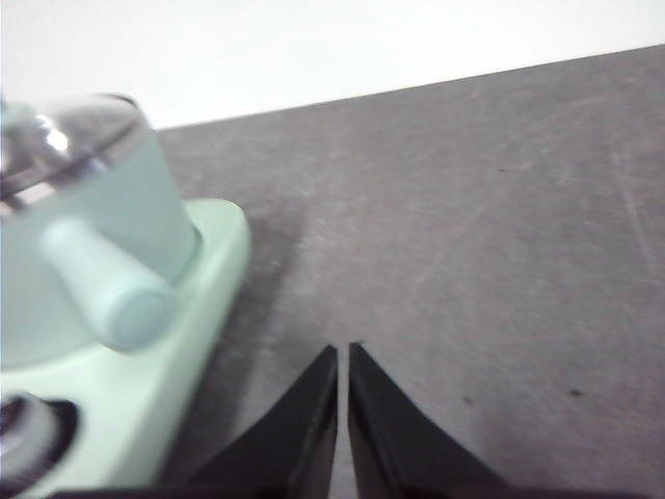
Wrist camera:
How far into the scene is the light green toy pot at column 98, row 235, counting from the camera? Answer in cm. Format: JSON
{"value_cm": 22}

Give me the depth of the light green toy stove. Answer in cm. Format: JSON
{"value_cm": 17}

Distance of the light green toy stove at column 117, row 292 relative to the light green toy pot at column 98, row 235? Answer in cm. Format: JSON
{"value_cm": 7}

